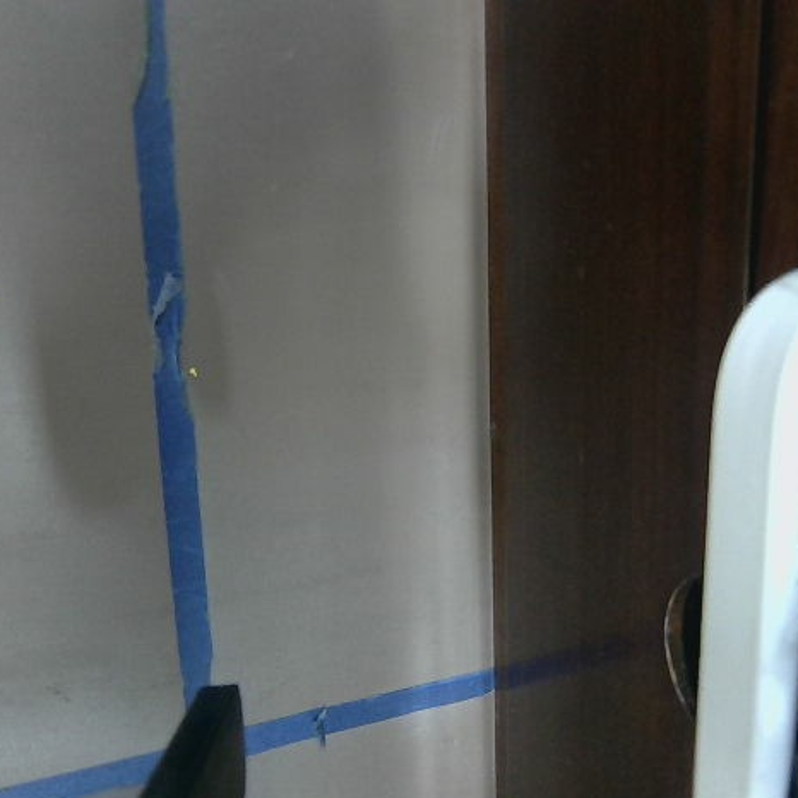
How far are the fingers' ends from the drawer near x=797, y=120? 12.5cm.
